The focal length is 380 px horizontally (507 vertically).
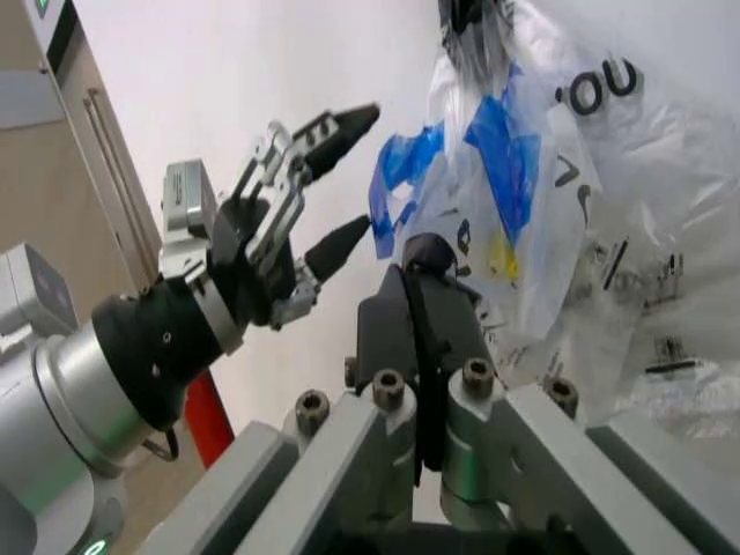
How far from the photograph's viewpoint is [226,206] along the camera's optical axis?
0.220m

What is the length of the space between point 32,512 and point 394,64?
0.464 metres

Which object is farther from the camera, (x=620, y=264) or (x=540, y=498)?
(x=620, y=264)

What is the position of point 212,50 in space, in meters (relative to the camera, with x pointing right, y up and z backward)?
(-0.267, 0.292, -0.636)

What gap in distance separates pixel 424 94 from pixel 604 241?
0.241 meters

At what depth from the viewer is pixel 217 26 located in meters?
0.617

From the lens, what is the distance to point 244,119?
25.25 inches

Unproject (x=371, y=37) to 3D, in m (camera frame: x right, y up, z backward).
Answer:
(0.005, 0.236, -0.488)

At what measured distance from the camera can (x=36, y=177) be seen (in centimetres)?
168.9

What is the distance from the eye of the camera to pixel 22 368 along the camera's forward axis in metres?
0.193

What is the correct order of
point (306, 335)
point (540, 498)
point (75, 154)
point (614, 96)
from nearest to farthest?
point (540, 498) < point (614, 96) < point (306, 335) < point (75, 154)

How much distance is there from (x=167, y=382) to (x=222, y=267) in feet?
0.189

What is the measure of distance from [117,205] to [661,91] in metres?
3.893

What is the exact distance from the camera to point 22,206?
64.35 inches

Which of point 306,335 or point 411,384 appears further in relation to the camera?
point 306,335

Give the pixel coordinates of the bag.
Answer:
(555, 208)

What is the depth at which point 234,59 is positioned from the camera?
2.029 ft

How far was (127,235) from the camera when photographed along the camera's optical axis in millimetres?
3280
